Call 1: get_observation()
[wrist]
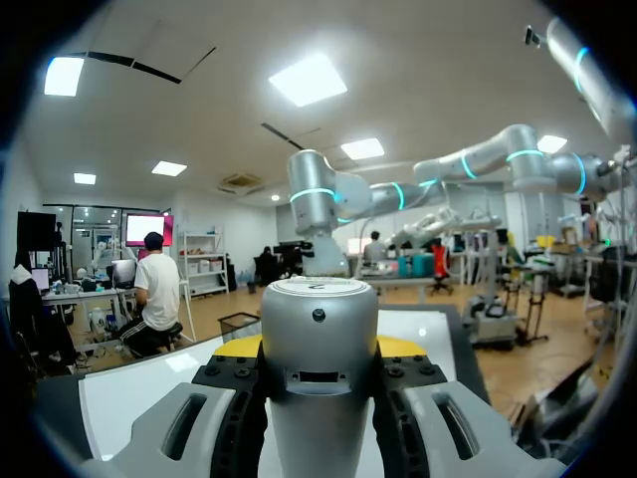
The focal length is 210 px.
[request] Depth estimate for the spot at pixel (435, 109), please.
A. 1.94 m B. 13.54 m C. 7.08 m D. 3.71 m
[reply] A.
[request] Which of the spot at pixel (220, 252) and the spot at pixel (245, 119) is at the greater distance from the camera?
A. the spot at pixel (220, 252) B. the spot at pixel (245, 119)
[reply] A.
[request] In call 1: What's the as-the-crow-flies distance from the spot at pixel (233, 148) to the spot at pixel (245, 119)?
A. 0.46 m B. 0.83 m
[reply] B.
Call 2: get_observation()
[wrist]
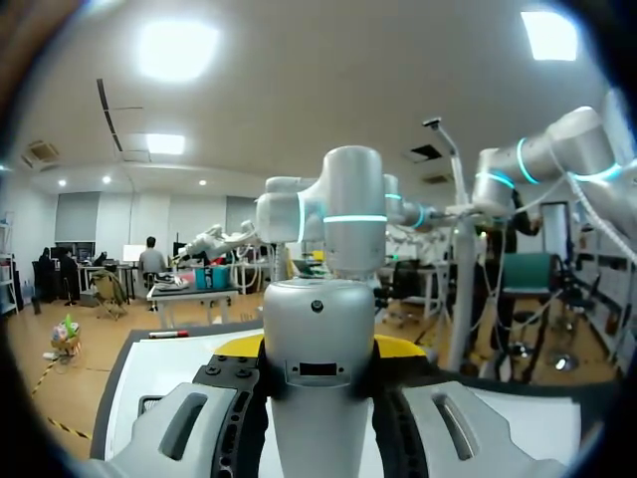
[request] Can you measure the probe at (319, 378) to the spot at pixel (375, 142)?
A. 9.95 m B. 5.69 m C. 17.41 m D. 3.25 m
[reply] D.
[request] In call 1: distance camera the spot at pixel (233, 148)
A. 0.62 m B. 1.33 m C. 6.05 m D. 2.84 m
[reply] D.
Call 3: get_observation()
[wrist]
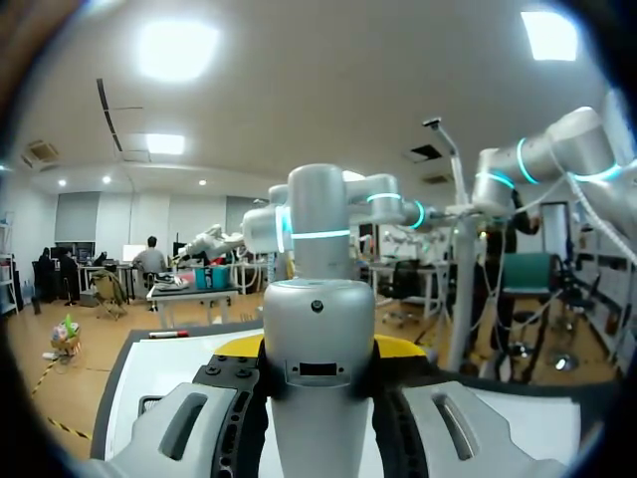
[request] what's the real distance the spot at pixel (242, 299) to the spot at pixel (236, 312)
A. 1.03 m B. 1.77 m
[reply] A.
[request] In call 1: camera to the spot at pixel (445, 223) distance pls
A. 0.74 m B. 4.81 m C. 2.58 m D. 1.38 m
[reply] D.
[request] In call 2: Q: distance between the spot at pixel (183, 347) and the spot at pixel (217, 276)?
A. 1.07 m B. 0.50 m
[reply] A.
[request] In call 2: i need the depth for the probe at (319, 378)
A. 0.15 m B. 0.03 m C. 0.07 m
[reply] C.
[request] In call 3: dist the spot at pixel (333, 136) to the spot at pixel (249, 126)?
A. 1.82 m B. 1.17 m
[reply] B.
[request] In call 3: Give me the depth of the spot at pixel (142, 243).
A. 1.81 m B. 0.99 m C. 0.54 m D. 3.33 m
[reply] D.
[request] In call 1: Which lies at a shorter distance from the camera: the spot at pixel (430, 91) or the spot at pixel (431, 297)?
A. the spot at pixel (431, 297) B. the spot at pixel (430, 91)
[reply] B.
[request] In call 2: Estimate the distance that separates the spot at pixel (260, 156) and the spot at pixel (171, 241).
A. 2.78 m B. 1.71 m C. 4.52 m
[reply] A.
